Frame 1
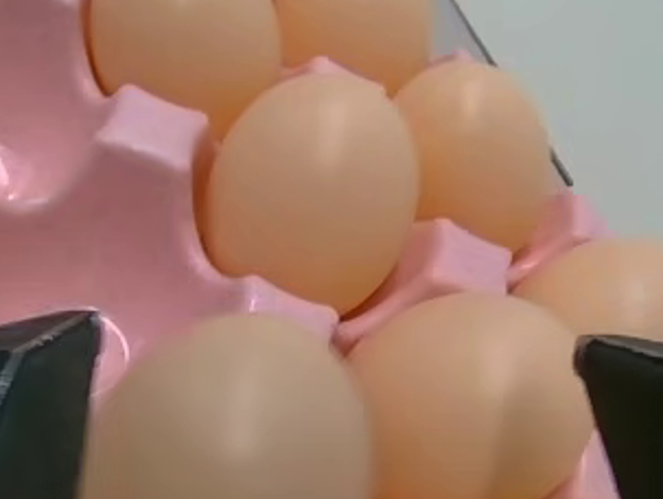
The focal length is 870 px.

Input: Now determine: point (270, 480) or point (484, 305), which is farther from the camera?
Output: point (484, 305)
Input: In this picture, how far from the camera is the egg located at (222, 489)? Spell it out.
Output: one hundred eight millimetres
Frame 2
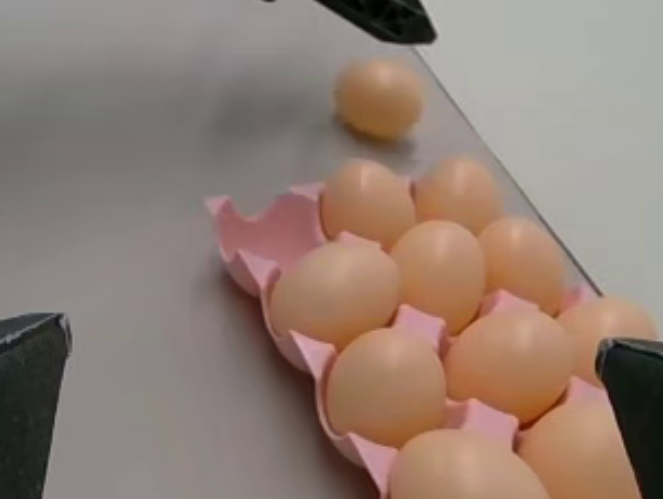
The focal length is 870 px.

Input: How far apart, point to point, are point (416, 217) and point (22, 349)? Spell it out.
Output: three hundred eight millimetres
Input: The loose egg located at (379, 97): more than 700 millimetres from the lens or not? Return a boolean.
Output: false
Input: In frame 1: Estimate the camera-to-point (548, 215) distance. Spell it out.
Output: two hundred millimetres
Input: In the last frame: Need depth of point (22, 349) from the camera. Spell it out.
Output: eighty-three millimetres
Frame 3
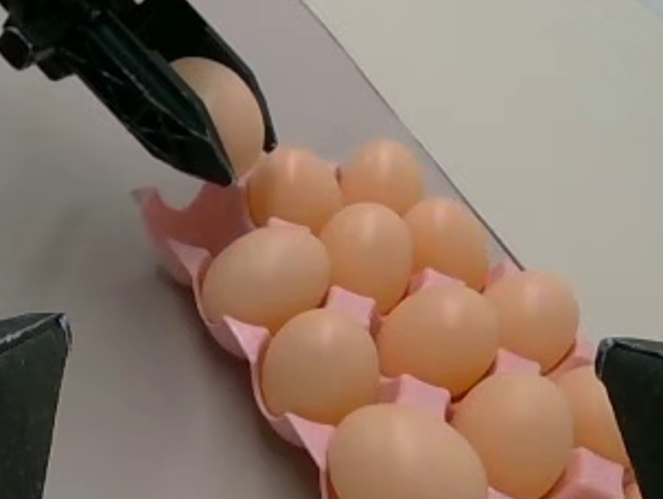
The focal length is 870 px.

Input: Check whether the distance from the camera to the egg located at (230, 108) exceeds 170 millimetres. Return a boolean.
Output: true
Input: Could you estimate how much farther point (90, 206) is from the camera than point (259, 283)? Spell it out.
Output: sixty-eight millimetres
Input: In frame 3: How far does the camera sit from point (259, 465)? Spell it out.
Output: two hundred ninety-seven millimetres
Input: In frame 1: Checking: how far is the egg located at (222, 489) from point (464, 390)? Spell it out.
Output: forty-eight millimetres
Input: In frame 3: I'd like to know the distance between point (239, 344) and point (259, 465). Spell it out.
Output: forty-four millimetres
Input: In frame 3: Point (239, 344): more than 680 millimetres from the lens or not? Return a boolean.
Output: false
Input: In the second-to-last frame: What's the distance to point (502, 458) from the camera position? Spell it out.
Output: two hundred fifty-five millimetres
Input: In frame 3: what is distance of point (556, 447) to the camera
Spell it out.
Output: two hundred eighty-four millimetres
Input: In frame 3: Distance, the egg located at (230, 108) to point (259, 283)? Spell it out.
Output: sixty-four millimetres
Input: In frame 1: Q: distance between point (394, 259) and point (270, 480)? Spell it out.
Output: sixty-seven millimetres
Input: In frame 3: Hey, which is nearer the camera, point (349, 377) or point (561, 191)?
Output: point (349, 377)
